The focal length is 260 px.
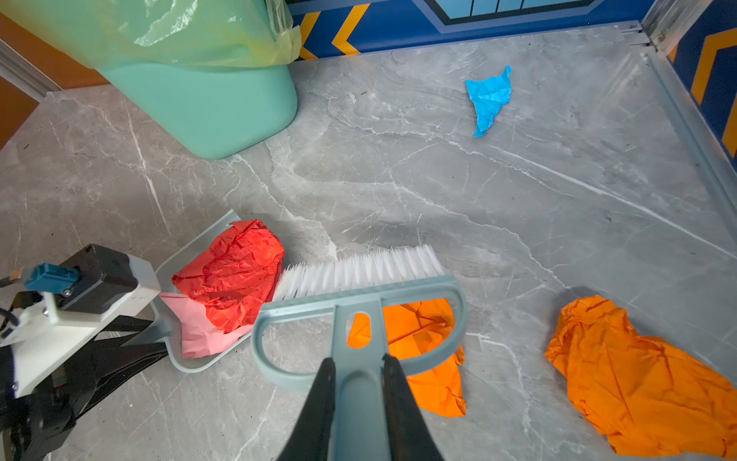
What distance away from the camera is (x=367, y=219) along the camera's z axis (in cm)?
30.9

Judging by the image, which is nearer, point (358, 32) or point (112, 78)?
point (112, 78)

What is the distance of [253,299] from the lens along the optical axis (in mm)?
236

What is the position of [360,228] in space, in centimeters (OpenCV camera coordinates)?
(0.1, 0.6, 30.5)

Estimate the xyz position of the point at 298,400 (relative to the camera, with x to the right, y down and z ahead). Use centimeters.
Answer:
(-5.7, 15.5, 24.1)

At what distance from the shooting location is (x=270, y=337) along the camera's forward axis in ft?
0.88

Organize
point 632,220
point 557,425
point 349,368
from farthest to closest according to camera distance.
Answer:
1. point 632,220
2. point 557,425
3. point 349,368

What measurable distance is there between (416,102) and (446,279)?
31.8 centimetres

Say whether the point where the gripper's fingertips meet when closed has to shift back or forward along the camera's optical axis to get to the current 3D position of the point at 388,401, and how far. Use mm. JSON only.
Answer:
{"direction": "back", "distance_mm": 27}

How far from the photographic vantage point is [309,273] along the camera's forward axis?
0.474 ft

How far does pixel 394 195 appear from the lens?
316 mm

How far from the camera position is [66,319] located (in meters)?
0.16

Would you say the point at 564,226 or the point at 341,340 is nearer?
the point at 341,340

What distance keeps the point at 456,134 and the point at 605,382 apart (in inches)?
10.64

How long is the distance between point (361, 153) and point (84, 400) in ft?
1.10

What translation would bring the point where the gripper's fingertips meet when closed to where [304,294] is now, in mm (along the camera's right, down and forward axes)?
(-26, -17, 34)

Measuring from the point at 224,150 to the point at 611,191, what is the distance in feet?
1.58

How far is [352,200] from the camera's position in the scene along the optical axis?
12.73 inches

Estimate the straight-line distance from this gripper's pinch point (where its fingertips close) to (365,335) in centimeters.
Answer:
15.7

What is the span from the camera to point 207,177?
1.266 feet

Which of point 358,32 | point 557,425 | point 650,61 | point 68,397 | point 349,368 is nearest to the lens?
point 349,368

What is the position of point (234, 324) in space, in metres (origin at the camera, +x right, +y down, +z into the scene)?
(-0.108, 0.082, 0.225)

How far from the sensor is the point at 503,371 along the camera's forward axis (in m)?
0.22

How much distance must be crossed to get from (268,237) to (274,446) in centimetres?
18.1

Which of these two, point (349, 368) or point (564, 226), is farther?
point (564, 226)

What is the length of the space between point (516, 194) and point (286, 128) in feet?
1.07

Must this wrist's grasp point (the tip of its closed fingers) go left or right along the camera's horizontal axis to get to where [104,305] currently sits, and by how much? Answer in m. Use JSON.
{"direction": "left", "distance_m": 0.170}
